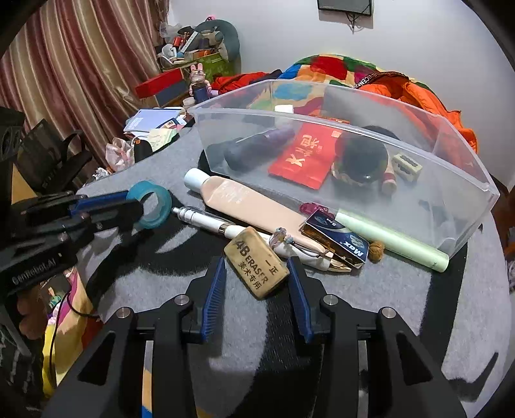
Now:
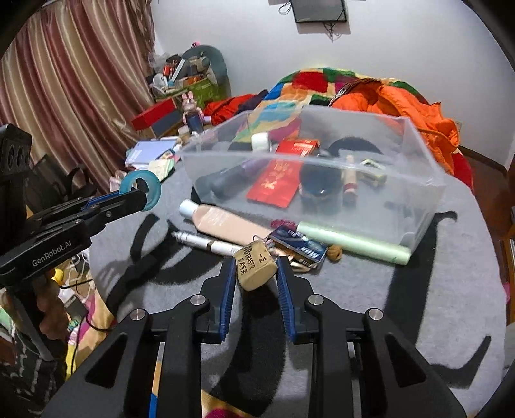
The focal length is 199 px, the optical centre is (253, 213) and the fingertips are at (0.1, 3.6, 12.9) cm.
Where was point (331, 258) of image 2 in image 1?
[373, 257]
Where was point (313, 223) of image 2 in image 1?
[352, 213]
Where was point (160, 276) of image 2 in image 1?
[155, 262]
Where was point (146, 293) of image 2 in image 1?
[136, 283]
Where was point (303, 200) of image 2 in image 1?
[335, 183]
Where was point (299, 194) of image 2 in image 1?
[331, 176]
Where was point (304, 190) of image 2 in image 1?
[340, 172]
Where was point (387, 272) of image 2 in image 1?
[425, 278]
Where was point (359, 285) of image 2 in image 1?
[398, 291]
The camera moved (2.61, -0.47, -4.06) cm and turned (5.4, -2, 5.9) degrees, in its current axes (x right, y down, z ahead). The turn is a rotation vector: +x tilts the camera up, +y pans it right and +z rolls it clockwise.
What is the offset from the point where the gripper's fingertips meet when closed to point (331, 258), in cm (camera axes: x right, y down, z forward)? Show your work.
Match in image 1: (373, 257)
Lens distortion: too large to triangulate
Depth by eye ≈ 15.5 cm
Right of the camera ≈ 6.6 cm
Down from the camera ≈ 3.8 cm
Offset = (right, down, depth) − fingertips = (6.6, 3.8, 15.5) − (0.1, 3.6, 12.9) = (6.5, 0.2, 2.6) cm
Between the fingers? no
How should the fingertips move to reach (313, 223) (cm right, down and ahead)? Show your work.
Match in image 1: (352, 213)
Lens distortion: too large to triangulate
Depth by eye ≈ 17.6 cm
Right of the camera ≈ 5.5 cm
Down from the camera ≈ 1.0 cm
Offset = (right, down, depth) − fingertips = (5.5, 1.0, 17.6) − (0.1, 3.6, 12.9) = (5.4, -2.6, 4.7) cm
Between the fingers? no
